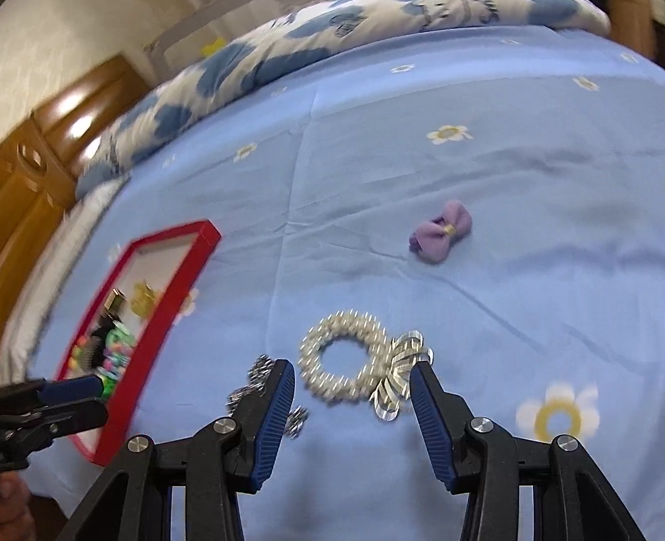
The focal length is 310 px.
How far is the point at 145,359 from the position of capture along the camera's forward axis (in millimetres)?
238

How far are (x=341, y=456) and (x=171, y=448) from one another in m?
0.104

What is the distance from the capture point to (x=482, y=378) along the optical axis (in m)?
0.142

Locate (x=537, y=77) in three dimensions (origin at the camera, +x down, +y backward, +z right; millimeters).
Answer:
(-325, -339, 326)

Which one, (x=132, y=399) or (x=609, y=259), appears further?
(x=132, y=399)

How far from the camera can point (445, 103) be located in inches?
13.78

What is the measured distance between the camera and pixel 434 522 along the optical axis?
101 mm

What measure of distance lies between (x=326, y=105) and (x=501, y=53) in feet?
1.290

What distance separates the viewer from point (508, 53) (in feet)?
1.412

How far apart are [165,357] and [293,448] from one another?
0.164m

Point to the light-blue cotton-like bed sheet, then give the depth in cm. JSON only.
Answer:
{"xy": [514, 186], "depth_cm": 22.0}

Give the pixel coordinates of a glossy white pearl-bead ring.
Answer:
(344, 363)

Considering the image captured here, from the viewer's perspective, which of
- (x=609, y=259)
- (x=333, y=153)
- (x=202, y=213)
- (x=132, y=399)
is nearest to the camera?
(x=609, y=259)

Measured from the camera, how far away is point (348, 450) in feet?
0.477

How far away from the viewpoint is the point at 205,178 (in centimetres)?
48.3

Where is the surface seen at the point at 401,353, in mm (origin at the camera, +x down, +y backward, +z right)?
(47, -167, 39)

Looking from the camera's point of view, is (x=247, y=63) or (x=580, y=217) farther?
(x=247, y=63)

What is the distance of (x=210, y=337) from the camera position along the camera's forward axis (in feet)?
0.798

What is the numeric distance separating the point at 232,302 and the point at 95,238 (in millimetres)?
657

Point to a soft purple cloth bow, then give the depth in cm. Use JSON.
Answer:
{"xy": [439, 237], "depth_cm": 20.4}
